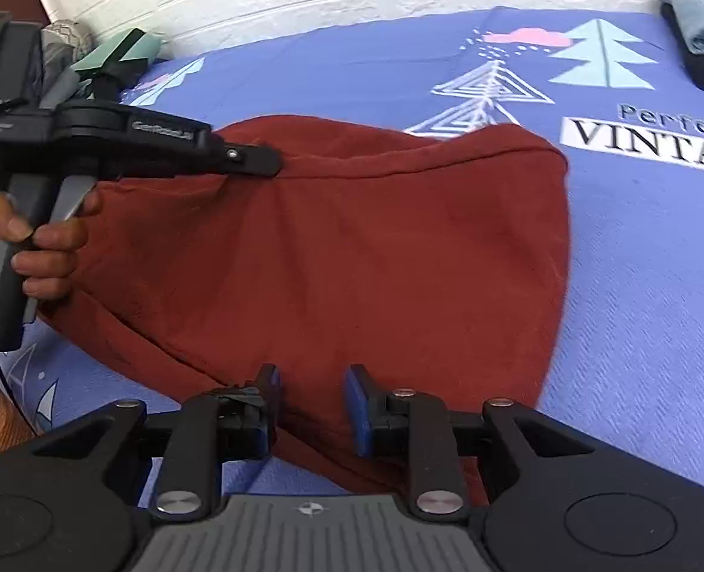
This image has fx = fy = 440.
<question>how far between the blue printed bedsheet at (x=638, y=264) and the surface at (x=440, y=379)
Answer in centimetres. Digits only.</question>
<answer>11.6</answer>
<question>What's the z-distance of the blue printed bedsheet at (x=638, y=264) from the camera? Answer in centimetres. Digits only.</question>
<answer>17.5</answer>
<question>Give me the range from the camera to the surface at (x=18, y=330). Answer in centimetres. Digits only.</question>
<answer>18.5</answer>
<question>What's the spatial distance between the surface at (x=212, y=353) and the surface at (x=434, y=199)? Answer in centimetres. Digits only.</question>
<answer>11.2</answer>
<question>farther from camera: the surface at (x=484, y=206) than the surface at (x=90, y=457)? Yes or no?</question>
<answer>yes</answer>
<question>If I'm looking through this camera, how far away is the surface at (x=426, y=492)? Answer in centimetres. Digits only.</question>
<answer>6.2</answer>
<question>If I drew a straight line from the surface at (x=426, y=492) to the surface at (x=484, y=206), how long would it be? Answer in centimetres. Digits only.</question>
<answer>13.6</answer>
